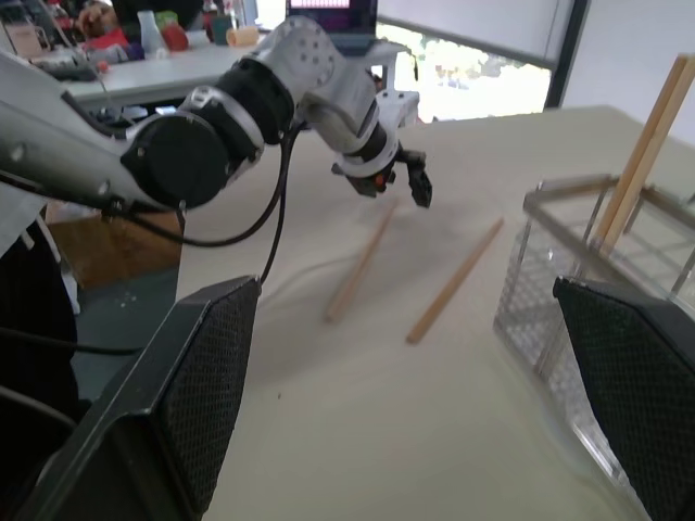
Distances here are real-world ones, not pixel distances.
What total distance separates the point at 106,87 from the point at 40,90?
1034 mm

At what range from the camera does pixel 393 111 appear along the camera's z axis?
496mm

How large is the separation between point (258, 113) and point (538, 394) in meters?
0.292

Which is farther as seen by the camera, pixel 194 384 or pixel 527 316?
pixel 527 316

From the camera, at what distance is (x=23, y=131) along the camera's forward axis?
0.232 m

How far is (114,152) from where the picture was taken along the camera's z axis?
26.5 centimetres

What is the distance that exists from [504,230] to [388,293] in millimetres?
179

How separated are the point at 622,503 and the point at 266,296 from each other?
11.93 inches

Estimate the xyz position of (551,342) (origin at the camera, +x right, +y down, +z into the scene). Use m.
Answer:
(0.150, 0.058, 0.306)

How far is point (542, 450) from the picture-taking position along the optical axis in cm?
28.1

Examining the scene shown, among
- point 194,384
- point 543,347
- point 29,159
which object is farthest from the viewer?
point 543,347

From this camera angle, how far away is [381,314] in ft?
1.262

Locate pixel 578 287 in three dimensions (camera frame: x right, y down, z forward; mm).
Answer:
(51, 6, 93)

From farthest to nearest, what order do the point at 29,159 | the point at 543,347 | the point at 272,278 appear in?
1. the point at 272,278
2. the point at 543,347
3. the point at 29,159

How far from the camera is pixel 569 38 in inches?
44.74

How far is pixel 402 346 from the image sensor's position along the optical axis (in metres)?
0.355

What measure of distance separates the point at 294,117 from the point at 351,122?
0.051 m

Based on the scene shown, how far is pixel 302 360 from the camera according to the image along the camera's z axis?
34.4cm

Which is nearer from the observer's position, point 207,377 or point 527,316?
point 207,377

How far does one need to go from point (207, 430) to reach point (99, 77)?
1.394 metres

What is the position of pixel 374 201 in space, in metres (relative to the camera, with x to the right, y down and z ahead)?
(0.040, -0.076, 0.543)

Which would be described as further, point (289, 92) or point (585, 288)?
point (289, 92)

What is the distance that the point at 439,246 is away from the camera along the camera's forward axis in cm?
46.5
